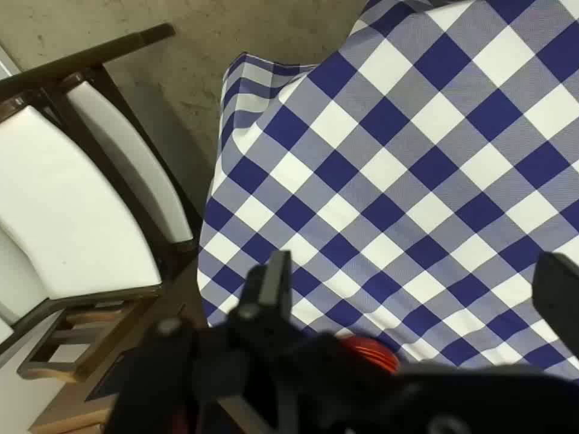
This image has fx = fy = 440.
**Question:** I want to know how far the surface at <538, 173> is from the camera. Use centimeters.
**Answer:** 48.0 centimeters

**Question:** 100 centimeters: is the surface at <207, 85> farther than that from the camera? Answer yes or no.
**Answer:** Yes

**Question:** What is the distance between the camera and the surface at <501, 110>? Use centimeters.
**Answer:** 45.8 centimeters

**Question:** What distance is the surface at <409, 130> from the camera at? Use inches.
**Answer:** 19.7 inches

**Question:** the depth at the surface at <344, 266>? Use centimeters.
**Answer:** 63.0 centimeters

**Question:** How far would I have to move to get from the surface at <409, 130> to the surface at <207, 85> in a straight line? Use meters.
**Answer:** 0.985 meters

